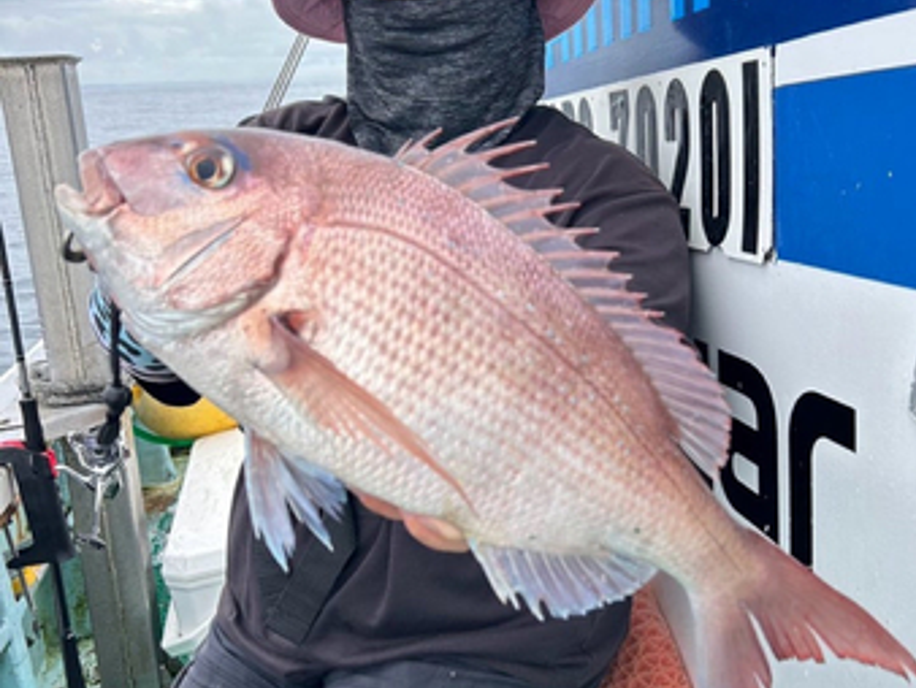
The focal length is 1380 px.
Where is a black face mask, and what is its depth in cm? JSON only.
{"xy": [443, 60], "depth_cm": 133.0}
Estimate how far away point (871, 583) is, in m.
1.134
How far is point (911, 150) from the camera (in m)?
1.040
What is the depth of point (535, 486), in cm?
99.1
